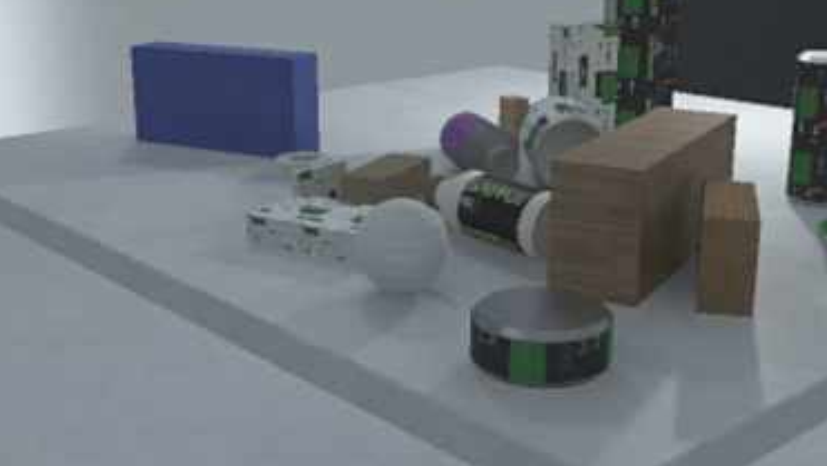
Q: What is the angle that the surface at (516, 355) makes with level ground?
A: Approx. 90 deg.
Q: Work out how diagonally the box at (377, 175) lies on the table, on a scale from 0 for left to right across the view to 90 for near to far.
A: Approx. 64 deg.
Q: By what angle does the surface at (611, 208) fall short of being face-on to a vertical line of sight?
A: Approx. 90 deg.
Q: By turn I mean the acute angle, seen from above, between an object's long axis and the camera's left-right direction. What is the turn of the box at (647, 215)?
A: Approx. 60 deg.
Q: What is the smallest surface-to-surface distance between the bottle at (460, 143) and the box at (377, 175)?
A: Approx. 3.7cm.
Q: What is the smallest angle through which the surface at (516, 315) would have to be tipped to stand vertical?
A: Approx. 89 deg.
